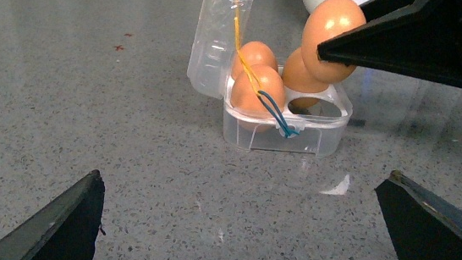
Which way should the end effector shift to line up with the egg seen at (336, 15), left or right?
Right.

Right or left: which way to slide the gripper toward the box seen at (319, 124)?
The answer is right.

How far must the jaws travel forward to reach the level of the egg seen at (336, 15)? Round it.
The egg seen at (336, 15) is 14 centimetres ahead.

Forward gap along the approach axis between gripper tips and the box? Round it.
About 13 centimetres along the axis.

